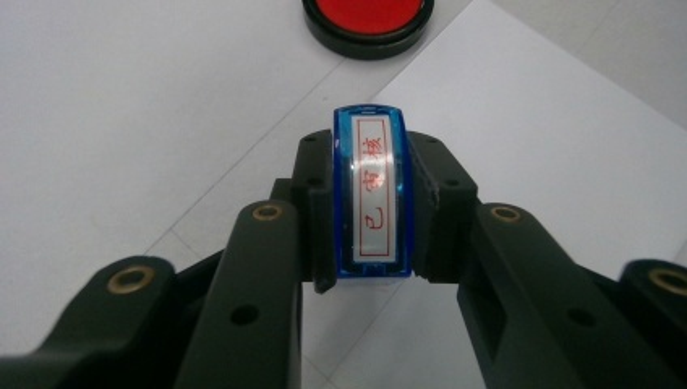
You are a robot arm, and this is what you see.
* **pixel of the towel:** not visible
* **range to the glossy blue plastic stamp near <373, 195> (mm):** 101
